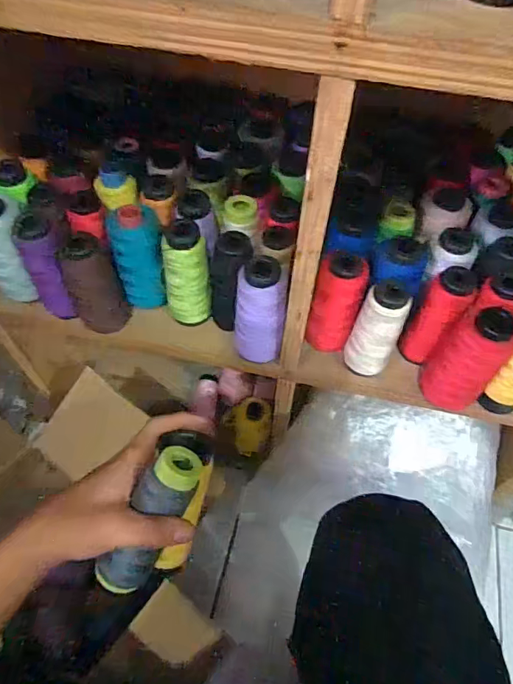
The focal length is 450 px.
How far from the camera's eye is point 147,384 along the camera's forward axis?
0.830m

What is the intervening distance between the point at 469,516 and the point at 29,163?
2.014 ft

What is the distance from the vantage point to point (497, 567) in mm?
709

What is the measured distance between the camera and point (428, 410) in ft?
1.755

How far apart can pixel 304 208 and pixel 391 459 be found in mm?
347

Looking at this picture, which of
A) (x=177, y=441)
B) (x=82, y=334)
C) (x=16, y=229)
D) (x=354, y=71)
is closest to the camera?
(x=354, y=71)

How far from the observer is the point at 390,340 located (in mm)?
415

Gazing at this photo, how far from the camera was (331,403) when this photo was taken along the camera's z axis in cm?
56.7

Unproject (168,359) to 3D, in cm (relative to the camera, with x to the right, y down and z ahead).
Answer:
(-16.5, 3.2, 84.9)

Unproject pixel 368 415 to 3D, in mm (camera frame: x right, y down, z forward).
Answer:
(135, 88, 547)

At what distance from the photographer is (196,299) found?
462 mm

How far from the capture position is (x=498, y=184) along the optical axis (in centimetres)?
46.8

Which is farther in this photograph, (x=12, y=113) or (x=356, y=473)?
(x=356, y=473)

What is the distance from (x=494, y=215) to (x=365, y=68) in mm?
290

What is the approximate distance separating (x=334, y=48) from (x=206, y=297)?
0.281m

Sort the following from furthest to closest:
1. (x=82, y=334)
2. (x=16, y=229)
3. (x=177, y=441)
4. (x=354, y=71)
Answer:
(x=82, y=334)
(x=16, y=229)
(x=177, y=441)
(x=354, y=71)

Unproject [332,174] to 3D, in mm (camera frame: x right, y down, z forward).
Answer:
(46, -101, 274)

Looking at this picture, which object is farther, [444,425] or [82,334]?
[82,334]

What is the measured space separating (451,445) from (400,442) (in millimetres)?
59

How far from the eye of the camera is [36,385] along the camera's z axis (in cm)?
61.1

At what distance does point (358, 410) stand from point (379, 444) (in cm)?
4.6

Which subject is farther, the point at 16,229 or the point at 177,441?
the point at 16,229

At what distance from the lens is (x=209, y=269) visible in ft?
1.453
